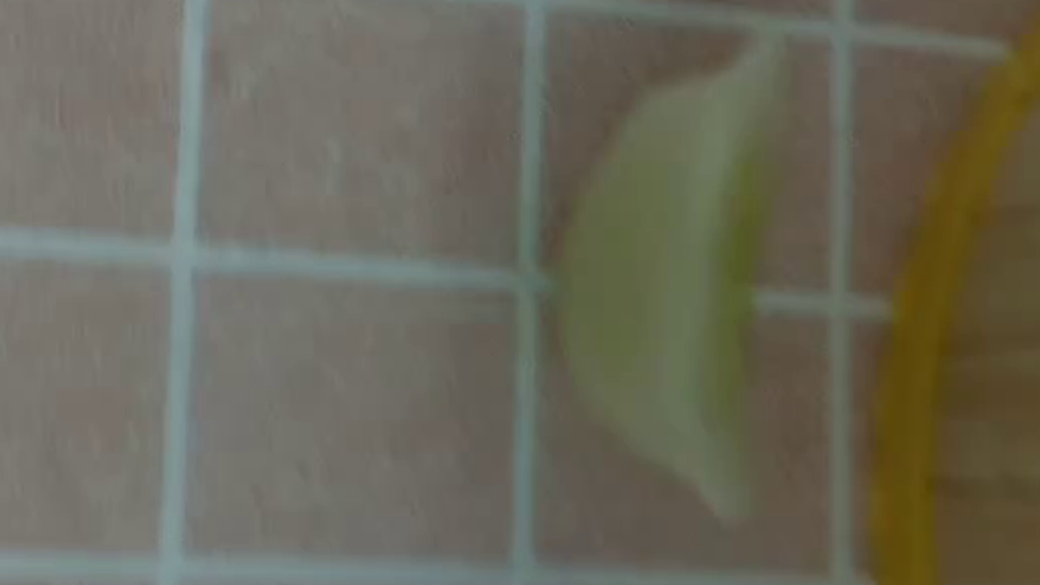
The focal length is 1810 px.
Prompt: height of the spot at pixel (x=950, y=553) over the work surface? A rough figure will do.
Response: 3 cm

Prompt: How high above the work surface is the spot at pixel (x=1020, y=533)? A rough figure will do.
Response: 5 cm

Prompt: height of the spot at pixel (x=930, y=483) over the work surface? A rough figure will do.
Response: 2 cm

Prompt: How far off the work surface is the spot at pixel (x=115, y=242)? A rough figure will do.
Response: 0 cm

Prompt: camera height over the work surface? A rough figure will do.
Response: 24 cm

